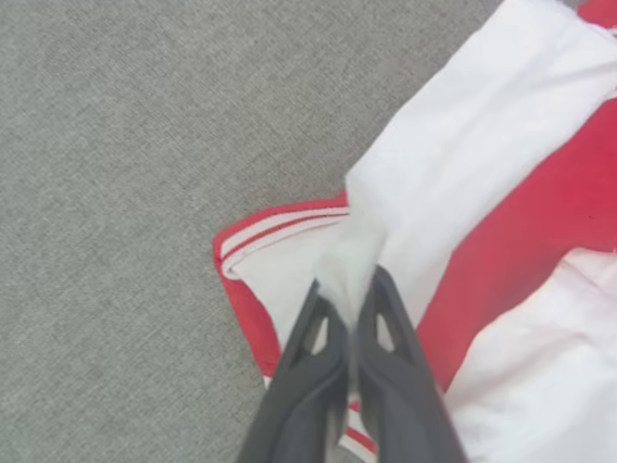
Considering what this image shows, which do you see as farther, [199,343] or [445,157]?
[199,343]

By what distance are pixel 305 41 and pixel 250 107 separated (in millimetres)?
39

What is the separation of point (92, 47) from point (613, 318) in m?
0.25

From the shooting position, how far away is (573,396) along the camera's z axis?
0.18 metres

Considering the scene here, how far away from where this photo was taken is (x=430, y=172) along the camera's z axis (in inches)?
5.09

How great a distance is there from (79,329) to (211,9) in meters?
0.15

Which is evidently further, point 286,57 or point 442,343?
point 286,57

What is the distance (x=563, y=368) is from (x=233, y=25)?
201 millimetres

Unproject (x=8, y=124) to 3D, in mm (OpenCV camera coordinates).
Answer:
(-133, -48, 254)

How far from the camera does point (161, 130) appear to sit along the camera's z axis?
24.0 cm

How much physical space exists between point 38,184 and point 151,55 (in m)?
0.07

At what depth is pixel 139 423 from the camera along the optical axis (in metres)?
0.22

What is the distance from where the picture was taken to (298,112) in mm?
233

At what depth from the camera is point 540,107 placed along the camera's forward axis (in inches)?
5.24

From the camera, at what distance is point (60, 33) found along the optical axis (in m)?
0.26

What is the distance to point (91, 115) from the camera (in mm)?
247

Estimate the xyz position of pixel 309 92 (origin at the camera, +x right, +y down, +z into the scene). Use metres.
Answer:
(0.001, -0.061, 0.234)

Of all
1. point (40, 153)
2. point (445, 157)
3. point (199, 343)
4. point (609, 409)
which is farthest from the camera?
point (40, 153)

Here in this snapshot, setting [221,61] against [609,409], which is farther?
[221,61]

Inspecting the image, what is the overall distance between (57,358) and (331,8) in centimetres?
19.0

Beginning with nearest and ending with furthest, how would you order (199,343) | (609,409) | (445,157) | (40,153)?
(445,157)
(609,409)
(199,343)
(40,153)

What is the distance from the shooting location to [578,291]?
0.18 metres

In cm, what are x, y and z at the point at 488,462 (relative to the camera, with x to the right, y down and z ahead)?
(6.4, 8.3, 18.1)
